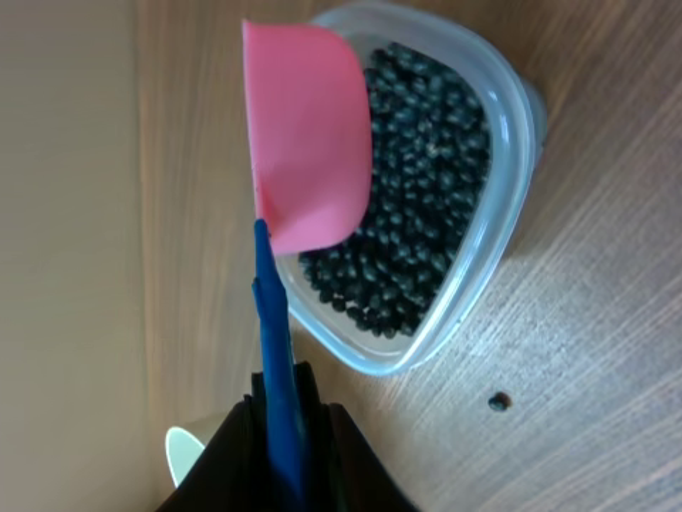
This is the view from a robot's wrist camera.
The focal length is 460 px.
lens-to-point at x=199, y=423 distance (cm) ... 39.2
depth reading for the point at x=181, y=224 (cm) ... 48.8
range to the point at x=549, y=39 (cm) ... 20.1
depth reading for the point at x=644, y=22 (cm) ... 18.0
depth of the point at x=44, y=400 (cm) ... 61.6
